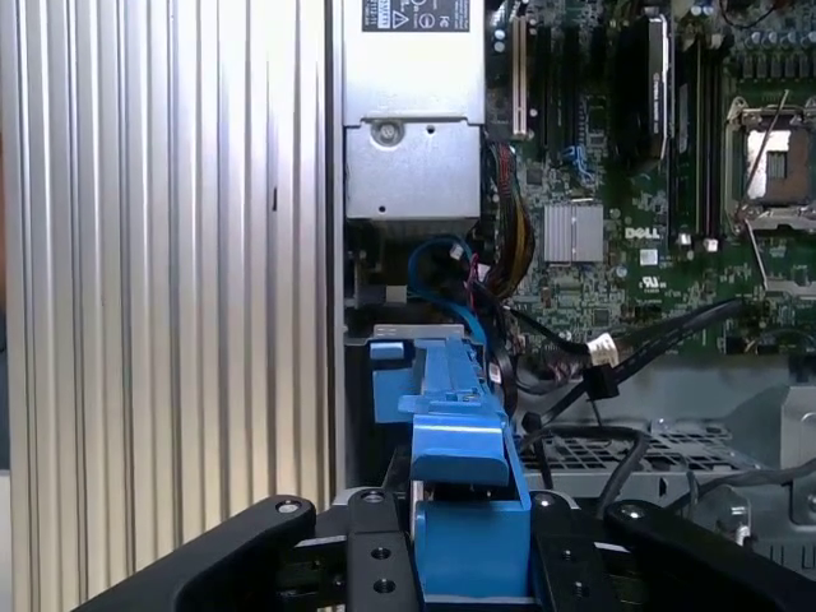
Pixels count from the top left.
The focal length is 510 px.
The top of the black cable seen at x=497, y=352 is 12.3 cm above the table.
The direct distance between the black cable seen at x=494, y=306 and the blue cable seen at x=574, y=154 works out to 14.3 cm.
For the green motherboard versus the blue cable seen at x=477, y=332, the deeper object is the green motherboard.
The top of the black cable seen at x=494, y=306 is 9.9 cm above the table.
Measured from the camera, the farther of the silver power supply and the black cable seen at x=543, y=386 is the black cable.
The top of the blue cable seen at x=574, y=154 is 3.6 cm above the table.
